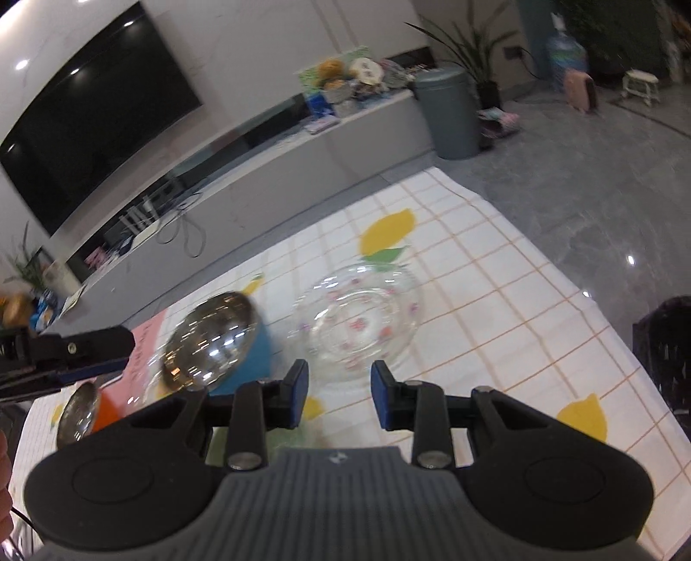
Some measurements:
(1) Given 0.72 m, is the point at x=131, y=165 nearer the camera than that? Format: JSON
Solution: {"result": false}
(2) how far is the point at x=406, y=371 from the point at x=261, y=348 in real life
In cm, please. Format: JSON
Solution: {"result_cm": 13.0}
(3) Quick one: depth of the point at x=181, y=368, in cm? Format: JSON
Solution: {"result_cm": 30.9}
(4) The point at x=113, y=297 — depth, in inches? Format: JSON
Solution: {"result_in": 58.2}
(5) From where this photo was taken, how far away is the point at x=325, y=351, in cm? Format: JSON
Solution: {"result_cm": 31.3}
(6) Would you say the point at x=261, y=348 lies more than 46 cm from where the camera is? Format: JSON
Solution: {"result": false}
